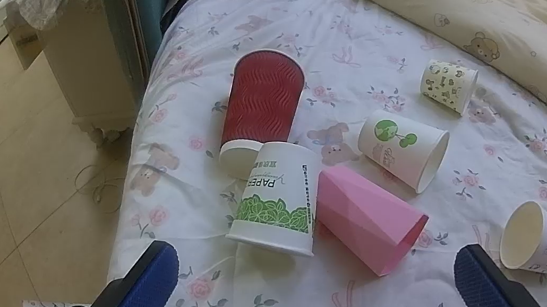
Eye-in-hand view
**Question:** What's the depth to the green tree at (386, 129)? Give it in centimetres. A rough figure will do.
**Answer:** Somewhere near 32 cm.

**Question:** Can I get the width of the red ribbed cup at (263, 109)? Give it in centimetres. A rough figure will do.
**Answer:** That'd be about 7 cm.

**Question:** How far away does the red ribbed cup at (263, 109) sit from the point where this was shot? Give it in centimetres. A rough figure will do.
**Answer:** That's 32 cm.

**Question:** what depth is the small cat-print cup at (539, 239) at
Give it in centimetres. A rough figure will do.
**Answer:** The camera is 24 cm from the small cat-print cup at (539, 239).

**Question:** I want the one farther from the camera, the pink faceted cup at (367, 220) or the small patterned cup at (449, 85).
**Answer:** the small patterned cup

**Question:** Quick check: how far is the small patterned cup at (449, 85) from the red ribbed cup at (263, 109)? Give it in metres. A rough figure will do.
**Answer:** approx 0.25 m

